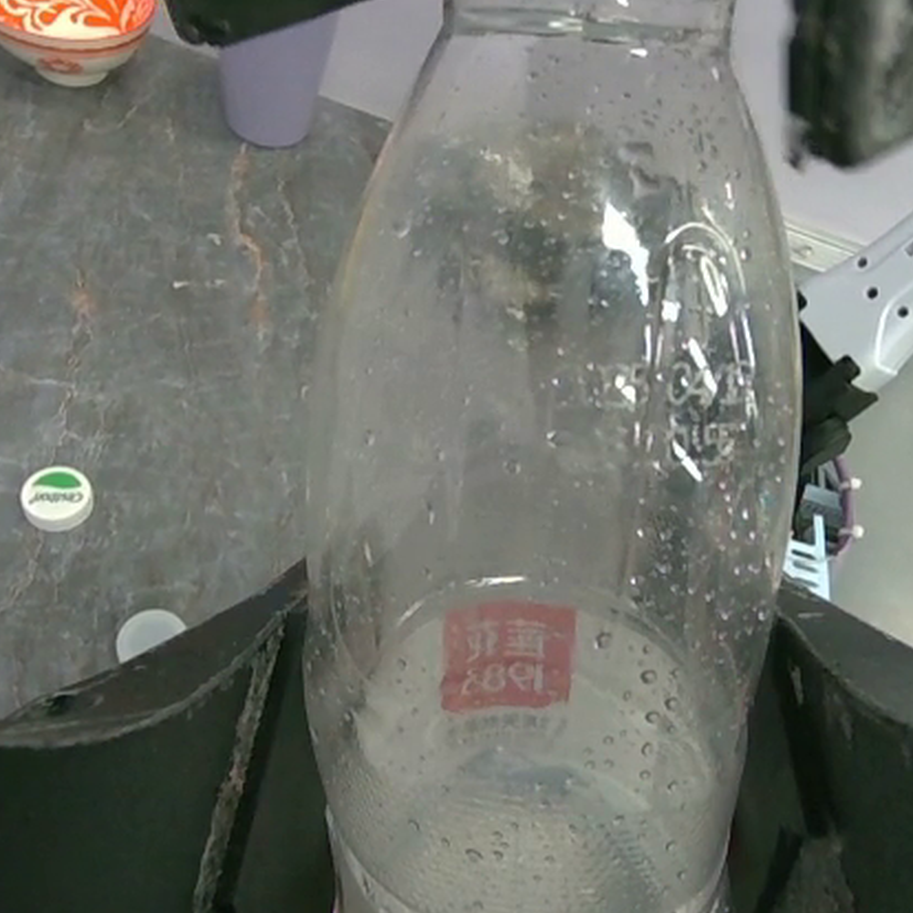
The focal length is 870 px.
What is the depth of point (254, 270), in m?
0.57
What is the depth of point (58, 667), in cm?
40.0
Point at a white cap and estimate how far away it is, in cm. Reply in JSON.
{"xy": [56, 495], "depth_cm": 43.1}
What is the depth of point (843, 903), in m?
0.07
